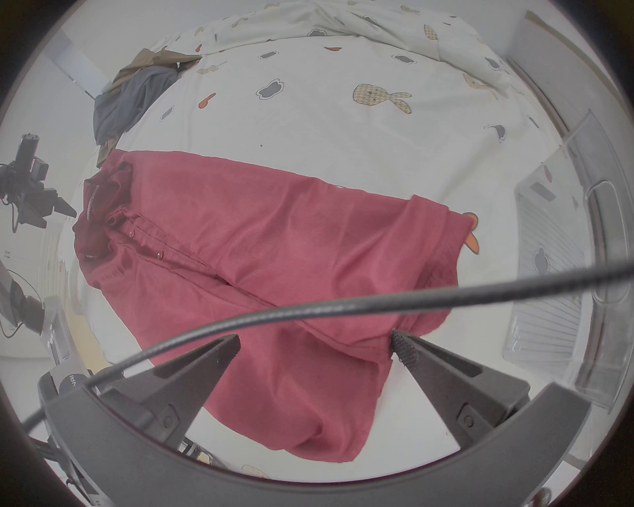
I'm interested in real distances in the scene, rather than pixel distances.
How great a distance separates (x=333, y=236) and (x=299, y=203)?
0.038 meters

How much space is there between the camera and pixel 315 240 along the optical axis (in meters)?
0.128

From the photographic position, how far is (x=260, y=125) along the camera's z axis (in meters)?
0.178

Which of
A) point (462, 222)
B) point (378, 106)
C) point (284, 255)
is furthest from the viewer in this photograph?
point (378, 106)

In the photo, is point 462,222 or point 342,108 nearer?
point 462,222

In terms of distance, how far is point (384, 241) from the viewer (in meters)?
0.103

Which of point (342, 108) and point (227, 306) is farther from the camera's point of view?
point (342, 108)

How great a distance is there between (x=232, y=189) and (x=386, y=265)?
0.471ft

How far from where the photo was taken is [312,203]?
13.0 cm

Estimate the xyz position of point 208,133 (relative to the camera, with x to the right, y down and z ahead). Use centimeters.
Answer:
(-15.5, -17.5, 19.0)

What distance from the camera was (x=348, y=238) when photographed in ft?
0.396

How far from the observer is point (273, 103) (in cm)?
18.4

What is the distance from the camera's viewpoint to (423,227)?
94 millimetres

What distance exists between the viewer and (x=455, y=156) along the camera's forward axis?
0.139 meters

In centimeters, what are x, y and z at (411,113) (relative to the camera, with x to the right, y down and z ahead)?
(11.7, -17.4, 15.6)

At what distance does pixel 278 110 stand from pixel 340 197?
166mm

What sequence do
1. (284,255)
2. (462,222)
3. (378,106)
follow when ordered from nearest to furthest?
1. (462,222)
2. (284,255)
3. (378,106)

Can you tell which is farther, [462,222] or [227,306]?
[227,306]

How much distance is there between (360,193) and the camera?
0.408ft

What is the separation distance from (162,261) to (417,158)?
0.297m

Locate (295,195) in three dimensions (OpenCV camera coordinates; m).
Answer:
(-0.017, -0.047, 0.133)

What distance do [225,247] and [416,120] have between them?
0.824ft

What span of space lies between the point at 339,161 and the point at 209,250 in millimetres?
150
